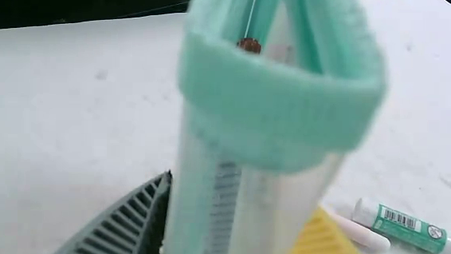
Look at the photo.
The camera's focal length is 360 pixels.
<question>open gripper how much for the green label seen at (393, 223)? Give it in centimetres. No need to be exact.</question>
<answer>The estimated width of the green label seen at (393, 223) is 2 cm.</answer>
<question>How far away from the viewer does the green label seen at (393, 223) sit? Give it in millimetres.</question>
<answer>In this image, the depth of the green label seen at (393, 223) is roughly 280 mm.</answer>
